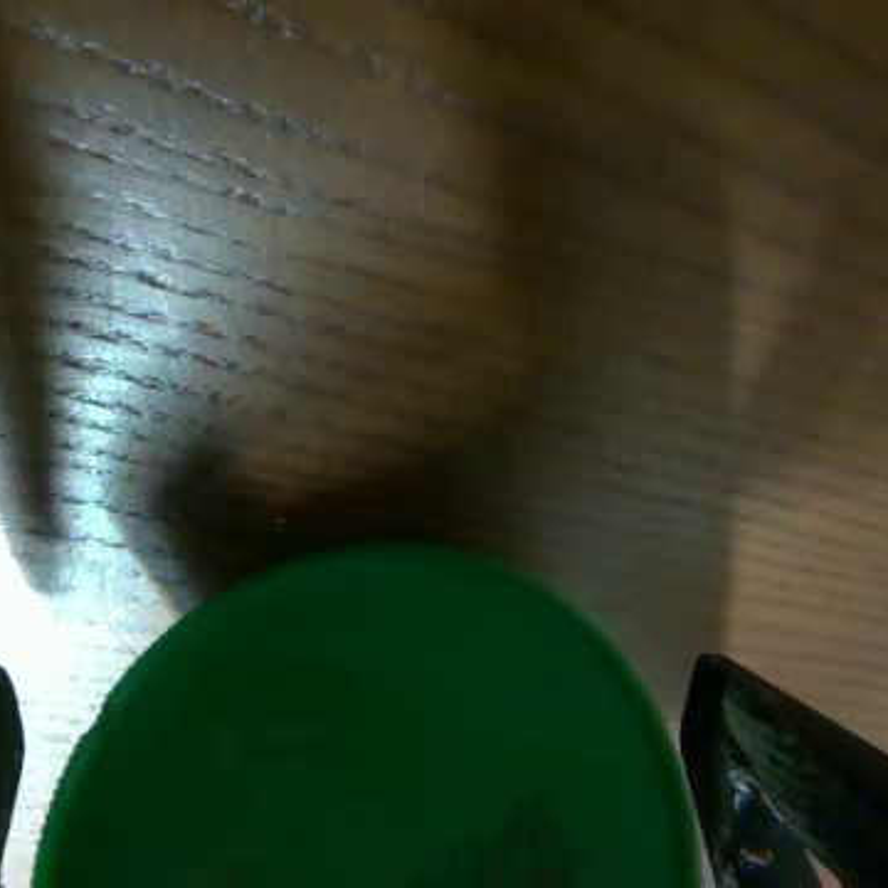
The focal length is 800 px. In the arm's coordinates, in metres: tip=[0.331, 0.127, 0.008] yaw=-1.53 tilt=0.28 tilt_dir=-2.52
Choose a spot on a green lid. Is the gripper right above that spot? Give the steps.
Green lid: pixel (381, 726)
Spot straight below the gripper: (314, 598)
Offset right in the picture ≈ 0.004 m
Offset up in the picture ≈ 0.013 m (as if seen from straight overhead; perspective puts the point's pixel below the landing spot)
Picture right, in the arm's axes = (cos(yaw), sin(yaw)) = (cos(-1.53), sin(-1.53)) = (0.041, -0.999)
Picture up, in the arm's axes = (-sin(yaw), cos(yaw)) = (0.999, 0.041)
Move = offset right × picture right + offset up × picture up = 0.004 × (0.041, -0.999) + 0.013 × (0.999, 0.041) = (0.013, -0.003) m
Goal = tip + move = (0.331, 0.127) + (0.013, -0.003) = (0.344, 0.124) m
Length of the move = √(0.013² + (-0.003)²) = 0.013 m
Lined up (within 0.02 m)? 0.013 < 0.02, so yes
